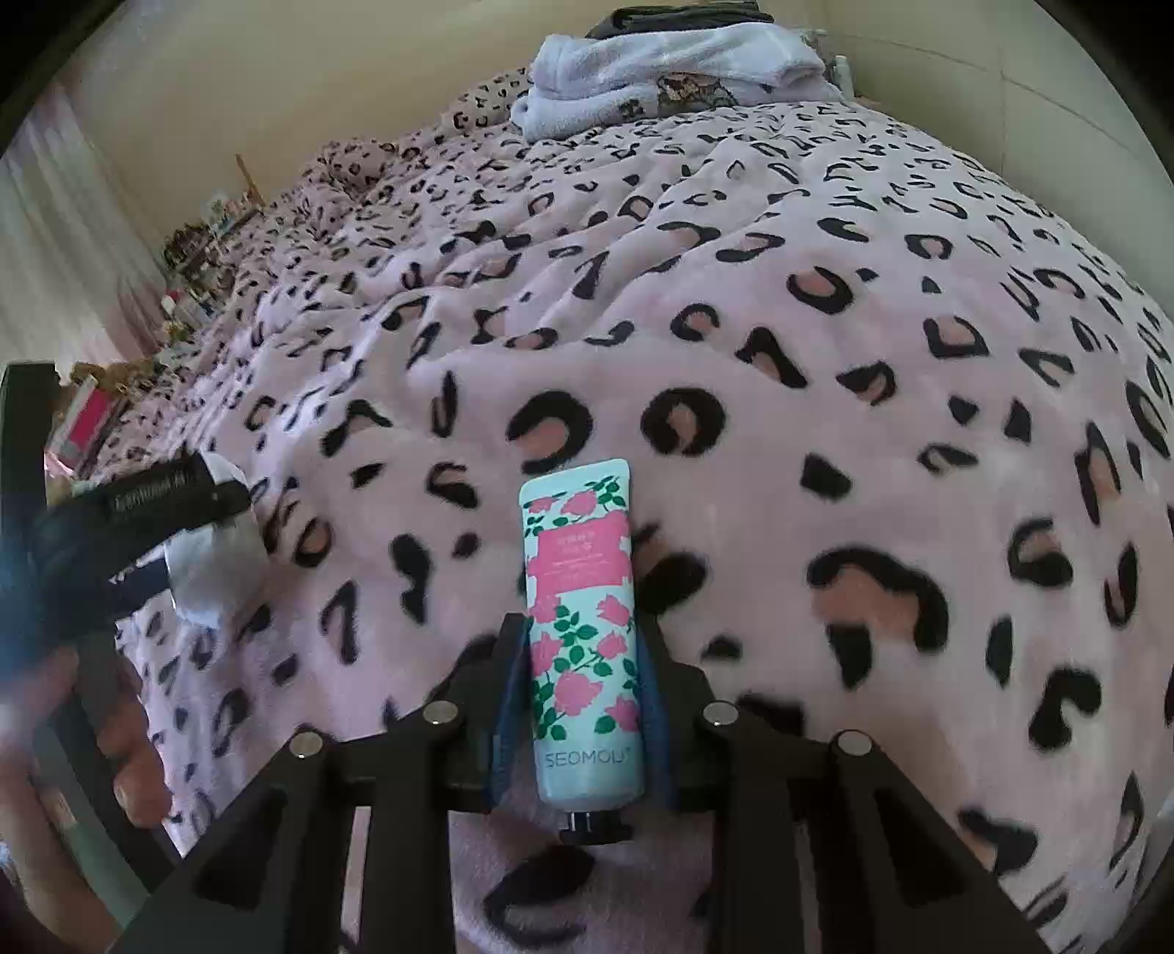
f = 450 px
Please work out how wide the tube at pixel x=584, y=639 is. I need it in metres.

around 0.03 m

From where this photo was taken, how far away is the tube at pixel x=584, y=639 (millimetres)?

around 103 mm

